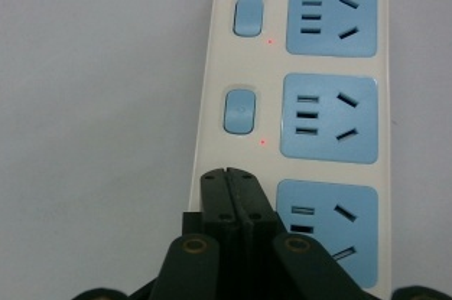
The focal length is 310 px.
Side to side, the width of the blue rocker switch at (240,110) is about 1.1 centimetres.
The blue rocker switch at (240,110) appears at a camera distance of 12.1 centimetres.
